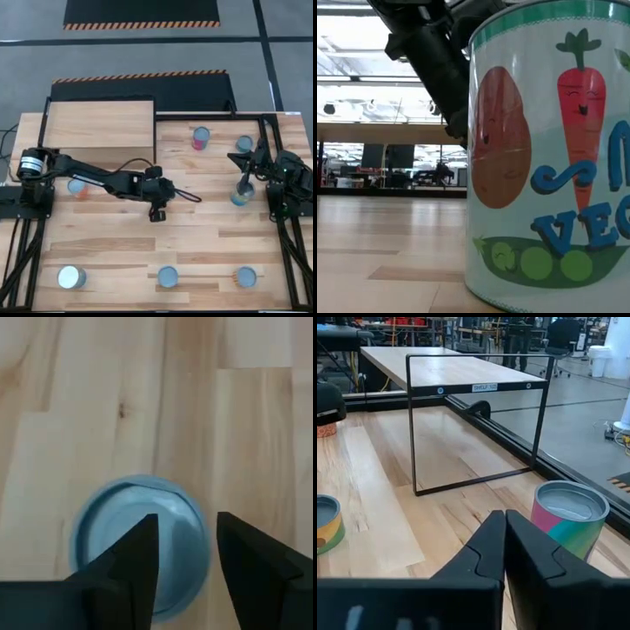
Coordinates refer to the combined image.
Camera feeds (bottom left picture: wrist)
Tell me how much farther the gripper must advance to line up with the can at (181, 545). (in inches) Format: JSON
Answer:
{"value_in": 0.4}
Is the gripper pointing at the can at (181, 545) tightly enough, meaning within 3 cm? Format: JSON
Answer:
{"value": true}
